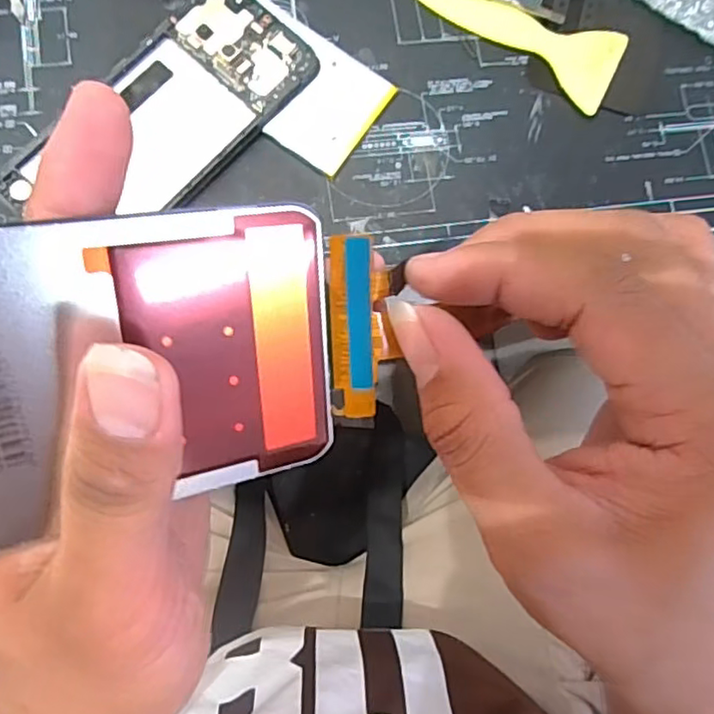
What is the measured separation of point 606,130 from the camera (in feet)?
1.103

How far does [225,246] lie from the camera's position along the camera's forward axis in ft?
0.467

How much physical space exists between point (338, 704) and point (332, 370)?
0.203 m

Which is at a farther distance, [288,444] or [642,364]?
[288,444]

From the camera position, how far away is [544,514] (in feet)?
0.469

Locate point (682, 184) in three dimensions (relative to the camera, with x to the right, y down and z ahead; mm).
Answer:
(183, -97, 337)

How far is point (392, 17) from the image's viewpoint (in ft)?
1.099

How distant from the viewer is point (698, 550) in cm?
13.8

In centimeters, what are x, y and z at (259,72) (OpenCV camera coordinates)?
(-5.0, -14.6, 31.1)

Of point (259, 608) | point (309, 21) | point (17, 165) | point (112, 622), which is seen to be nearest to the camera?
point (112, 622)

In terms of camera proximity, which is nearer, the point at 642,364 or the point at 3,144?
the point at 642,364

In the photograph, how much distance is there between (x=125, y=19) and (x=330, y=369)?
10.44 inches

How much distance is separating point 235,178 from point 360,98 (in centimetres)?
8.0

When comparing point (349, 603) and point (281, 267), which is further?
point (349, 603)

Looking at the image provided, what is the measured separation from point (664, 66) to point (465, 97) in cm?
12.0

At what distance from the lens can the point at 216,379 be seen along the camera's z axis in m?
0.151

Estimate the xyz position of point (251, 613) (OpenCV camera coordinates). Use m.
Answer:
(-0.078, 0.189, 0.446)

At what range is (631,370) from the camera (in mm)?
138

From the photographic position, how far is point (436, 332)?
0.148m

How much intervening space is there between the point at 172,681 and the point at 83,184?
0.386 feet

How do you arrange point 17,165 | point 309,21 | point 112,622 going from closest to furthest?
point 112,622, point 17,165, point 309,21

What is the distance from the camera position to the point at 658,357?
13.7 centimetres

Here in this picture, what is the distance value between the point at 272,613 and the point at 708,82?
0.450 m
